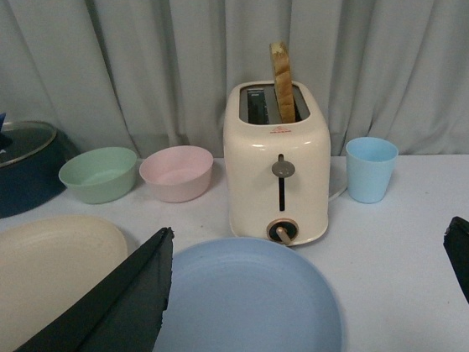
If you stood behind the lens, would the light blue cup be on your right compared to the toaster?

yes

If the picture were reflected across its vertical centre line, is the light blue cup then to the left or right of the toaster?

left

